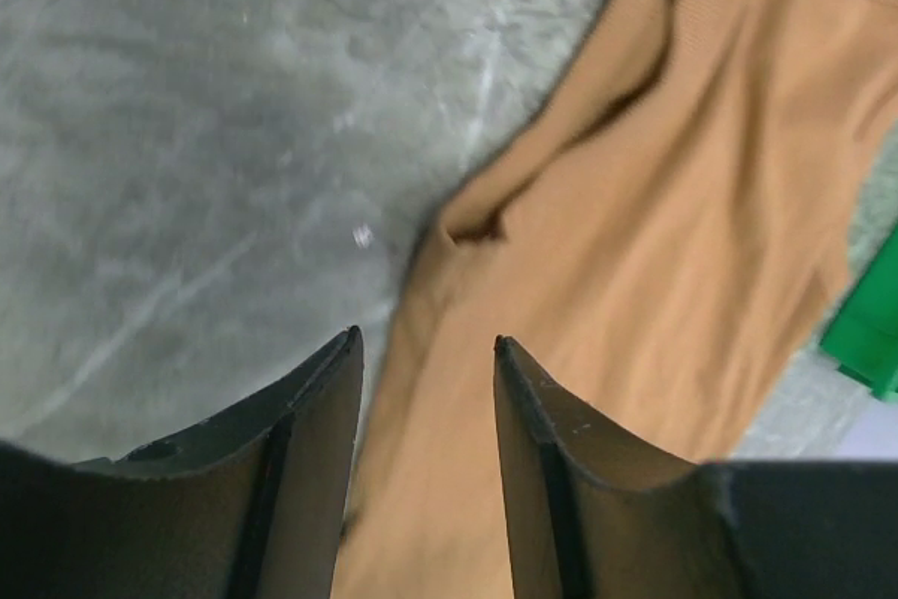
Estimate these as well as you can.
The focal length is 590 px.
1. distance left right from fingers to the cloth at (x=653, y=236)? Reply in plain English.
The side-to-side move that centers the gripper on the cloth is 10.0 centimetres to the right.
2. What is the projected distance from the fingertips to the cloth along the approach direction? Reply in plain English.
For the fingertips to be even with the cloth, the arm must advance 11.0 centimetres.
